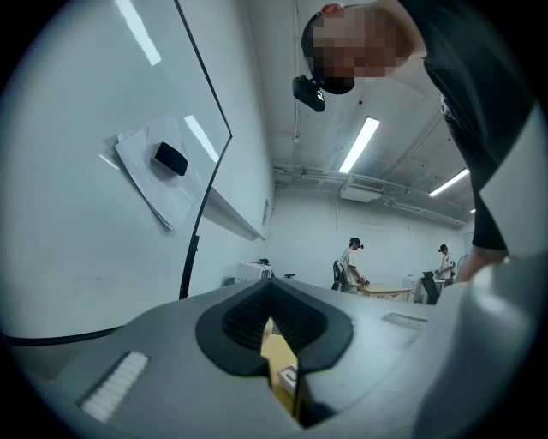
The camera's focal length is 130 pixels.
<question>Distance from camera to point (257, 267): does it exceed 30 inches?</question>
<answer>yes</answer>
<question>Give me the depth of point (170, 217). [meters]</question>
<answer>about 0.346 meters</answer>
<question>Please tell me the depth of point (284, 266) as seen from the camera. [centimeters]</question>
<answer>about 307.6 centimeters</answer>
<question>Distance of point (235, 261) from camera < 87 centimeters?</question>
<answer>no</answer>
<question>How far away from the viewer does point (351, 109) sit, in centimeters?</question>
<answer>about 153.4 centimeters</answer>
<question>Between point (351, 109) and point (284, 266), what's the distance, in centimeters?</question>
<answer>about 348.0 centimeters</answer>
